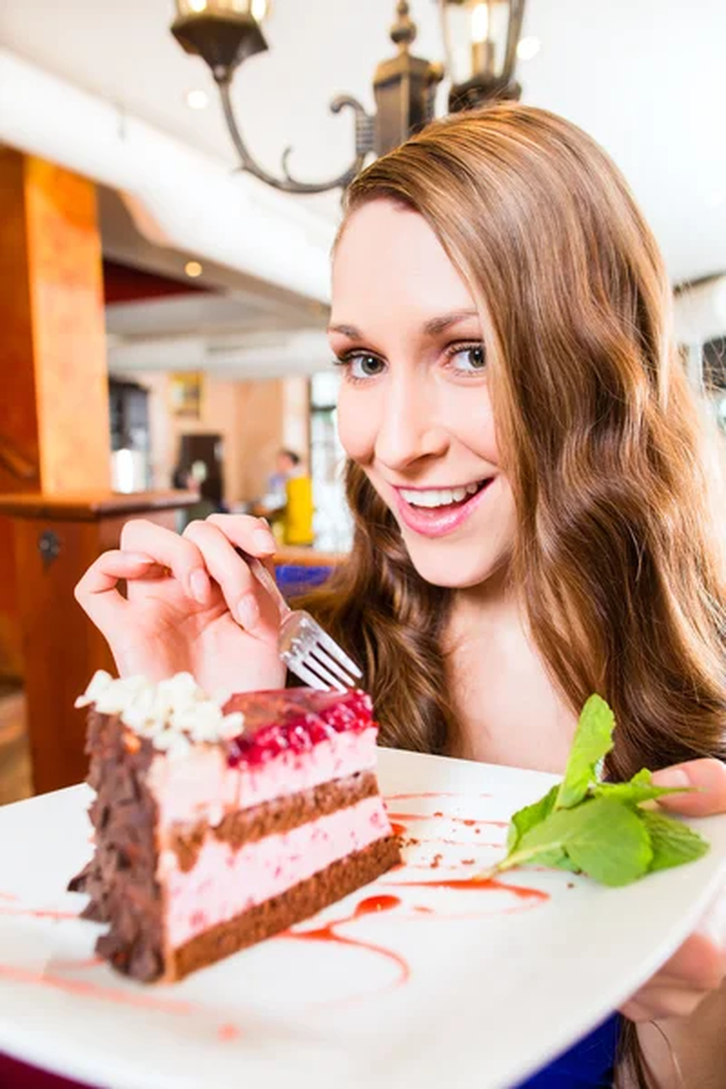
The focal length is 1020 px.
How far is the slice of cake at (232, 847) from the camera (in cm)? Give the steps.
Edges: (93, 841), (398, 841)
Real size: about 10.9 cm
Size in the image = 398 - 93 = 305 px
Depth = focal length * real size / size in the image = 1020 * 10.9 / 305 = 36.5 cm
